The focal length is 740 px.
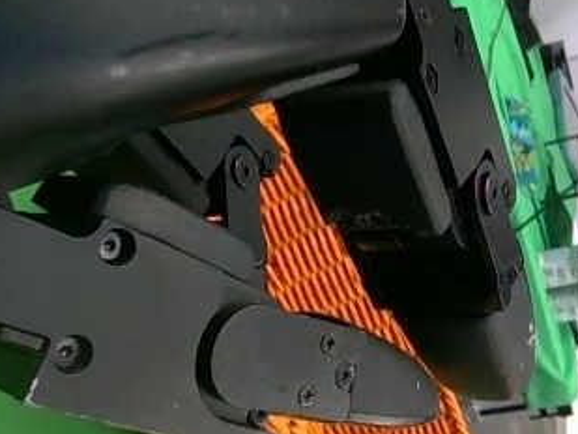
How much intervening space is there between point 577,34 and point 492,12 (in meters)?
1.002

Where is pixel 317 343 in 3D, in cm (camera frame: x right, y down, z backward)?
(0.5, 2.0, -11.6)

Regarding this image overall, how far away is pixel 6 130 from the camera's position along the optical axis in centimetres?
6.8

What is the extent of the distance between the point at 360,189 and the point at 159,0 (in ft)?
0.175

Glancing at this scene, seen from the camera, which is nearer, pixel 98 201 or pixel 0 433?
pixel 98 201

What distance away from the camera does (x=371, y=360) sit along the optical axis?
12.5 cm

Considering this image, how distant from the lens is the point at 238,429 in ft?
0.345

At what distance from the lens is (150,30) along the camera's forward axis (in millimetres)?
73

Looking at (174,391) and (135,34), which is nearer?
(135,34)

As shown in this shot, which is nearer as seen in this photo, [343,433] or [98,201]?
[98,201]

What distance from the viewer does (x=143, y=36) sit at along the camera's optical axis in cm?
7.2

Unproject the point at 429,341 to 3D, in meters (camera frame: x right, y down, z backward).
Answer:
(0.026, 0.024, -0.136)

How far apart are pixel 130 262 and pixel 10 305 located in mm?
15

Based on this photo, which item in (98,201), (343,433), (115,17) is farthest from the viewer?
(343,433)

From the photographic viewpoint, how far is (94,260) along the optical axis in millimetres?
92

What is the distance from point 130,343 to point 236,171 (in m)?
0.050

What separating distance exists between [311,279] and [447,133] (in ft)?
1.009

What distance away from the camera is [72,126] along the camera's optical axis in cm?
7.1

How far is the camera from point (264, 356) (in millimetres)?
108

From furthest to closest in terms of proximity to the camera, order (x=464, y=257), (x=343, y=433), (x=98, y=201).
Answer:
1. (x=343, y=433)
2. (x=464, y=257)
3. (x=98, y=201)

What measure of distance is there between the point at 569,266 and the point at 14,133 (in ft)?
3.039

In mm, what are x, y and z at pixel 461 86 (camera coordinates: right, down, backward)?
(29, -22, -121)

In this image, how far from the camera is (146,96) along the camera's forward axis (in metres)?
0.074
